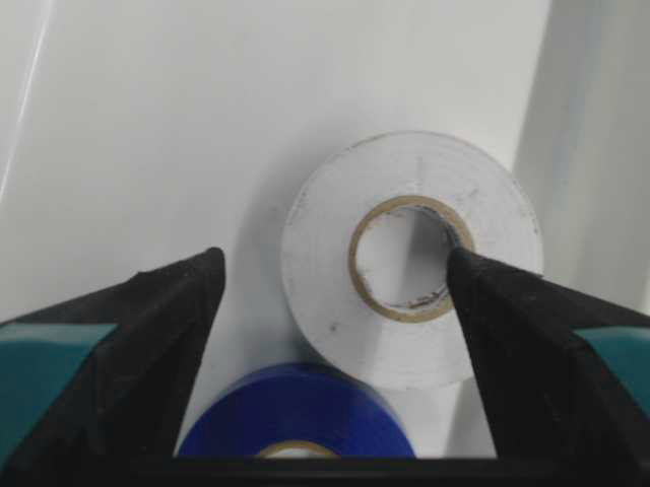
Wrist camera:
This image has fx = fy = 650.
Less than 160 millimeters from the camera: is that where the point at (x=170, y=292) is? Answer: yep
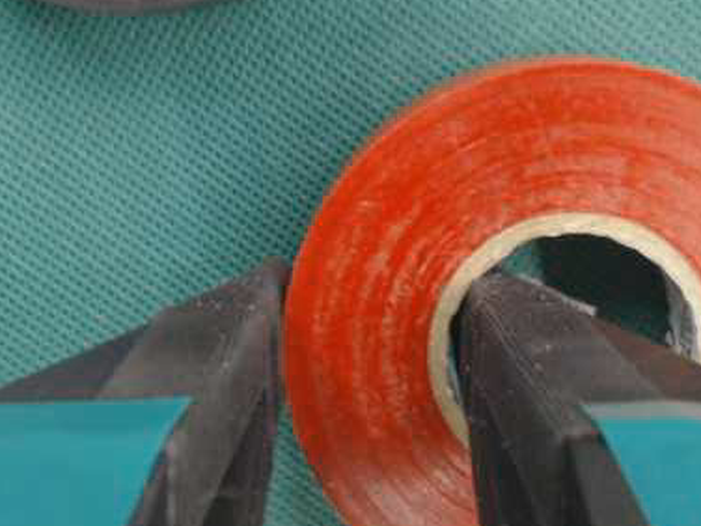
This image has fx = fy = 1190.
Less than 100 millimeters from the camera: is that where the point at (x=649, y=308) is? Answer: nope
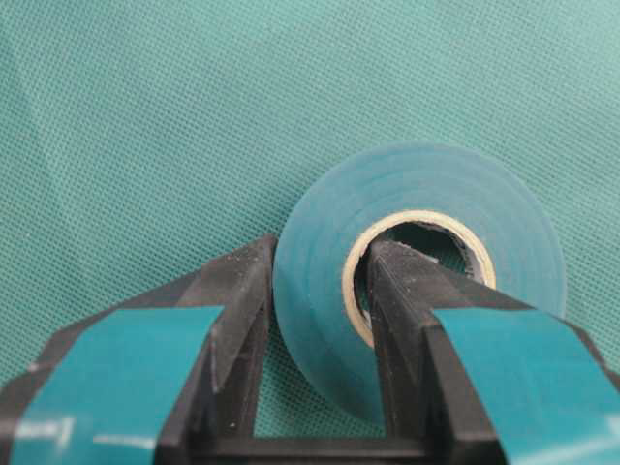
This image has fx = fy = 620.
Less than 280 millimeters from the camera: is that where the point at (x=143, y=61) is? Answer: yep
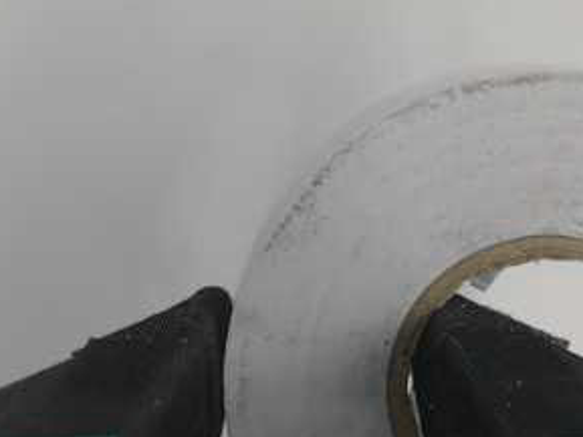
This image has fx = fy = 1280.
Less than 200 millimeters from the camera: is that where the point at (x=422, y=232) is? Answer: yep
